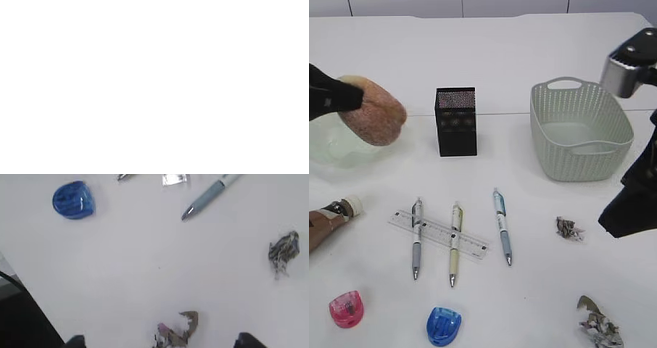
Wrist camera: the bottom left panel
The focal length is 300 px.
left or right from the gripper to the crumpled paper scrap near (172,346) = Right.
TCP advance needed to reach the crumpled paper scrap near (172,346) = 0.143 m.
